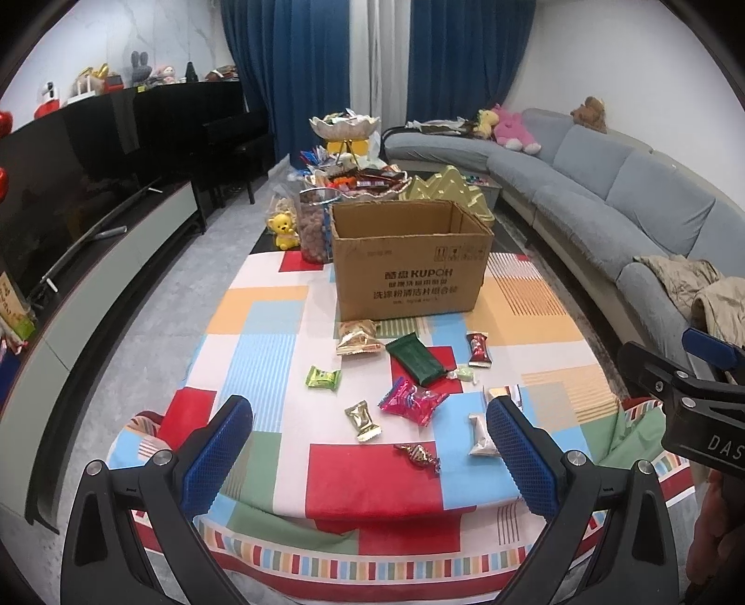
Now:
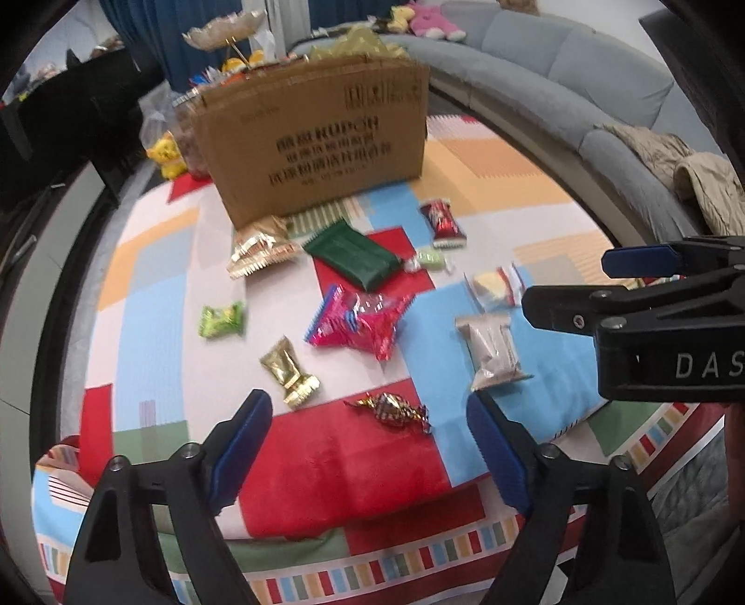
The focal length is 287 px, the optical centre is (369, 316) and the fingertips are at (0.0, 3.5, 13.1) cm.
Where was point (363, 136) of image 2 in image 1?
[440, 280]
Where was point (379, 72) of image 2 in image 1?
[460, 238]
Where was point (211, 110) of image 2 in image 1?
[350, 240]
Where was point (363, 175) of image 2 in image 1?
[434, 304]
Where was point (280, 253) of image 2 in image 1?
[370, 347]
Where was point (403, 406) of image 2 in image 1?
[427, 454]
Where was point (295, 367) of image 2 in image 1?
[369, 419]
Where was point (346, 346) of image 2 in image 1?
[401, 415]
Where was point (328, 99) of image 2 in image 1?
[423, 252]
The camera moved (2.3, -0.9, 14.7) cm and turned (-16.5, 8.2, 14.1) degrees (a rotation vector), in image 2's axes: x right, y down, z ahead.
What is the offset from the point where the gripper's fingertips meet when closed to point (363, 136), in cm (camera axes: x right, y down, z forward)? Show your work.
Match in image 1: (440, 280)
Lens distortion: too large to triangulate
Estimated depth ≈ 24.8 cm
Right of the camera ≈ -0.6 cm
Down from the camera ≈ -18.1 cm
Offset = (right, down, depth) - fingertips = (-0.6, -18.1, 24.8) - (0.0, 3.5, 13.1) = (-0.6, -21.6, 11.7) cm
Between the fingers? no
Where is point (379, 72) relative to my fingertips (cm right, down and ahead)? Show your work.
Match in image 1: (460, 238)
Lens distortion: too large to triangulate
Estimated depth ≈ 19.2 cm
Right of the camera ≈ 1.0 cm
Down from the camera ≈ -22.3 cm
Offset = (right, down, depth) - fingertips = (1.0, -22.3, 19.2) - (0.0, 3.5, 13.1) = (1.0, -25.8, 6.1) cm
Between the fingers? no
